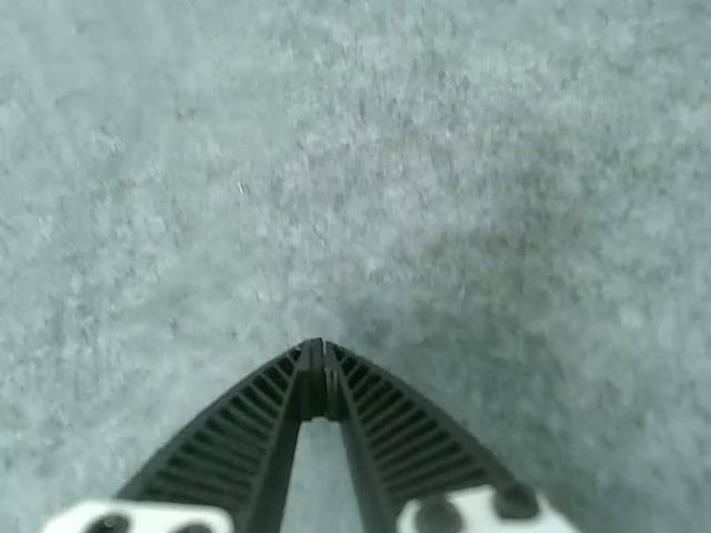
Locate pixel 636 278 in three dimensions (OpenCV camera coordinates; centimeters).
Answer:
(9.2, 0.4, 16.4)

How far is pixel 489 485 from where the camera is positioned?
8.1 centimetres

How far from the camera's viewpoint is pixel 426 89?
0.197 meters

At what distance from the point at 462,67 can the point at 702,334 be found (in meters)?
0.127

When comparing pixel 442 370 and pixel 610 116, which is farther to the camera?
pixel 610 116

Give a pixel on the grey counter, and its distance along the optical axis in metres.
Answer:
(467, 156), 0.185 metres

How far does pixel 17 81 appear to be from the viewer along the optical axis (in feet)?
0.718

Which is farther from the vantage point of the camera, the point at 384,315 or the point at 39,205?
the point at 39,205

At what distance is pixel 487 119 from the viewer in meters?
0.190

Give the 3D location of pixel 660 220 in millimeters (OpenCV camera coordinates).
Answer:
(104, -16, 170)

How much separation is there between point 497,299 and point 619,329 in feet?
0.125

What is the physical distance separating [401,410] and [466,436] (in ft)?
0.052

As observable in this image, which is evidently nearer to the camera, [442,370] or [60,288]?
[442,370]

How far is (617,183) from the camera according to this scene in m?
0.176

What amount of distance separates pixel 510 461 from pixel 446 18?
172 mm

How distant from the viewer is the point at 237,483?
83mm

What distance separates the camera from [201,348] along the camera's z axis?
0.555 feet

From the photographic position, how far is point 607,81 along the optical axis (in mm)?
191
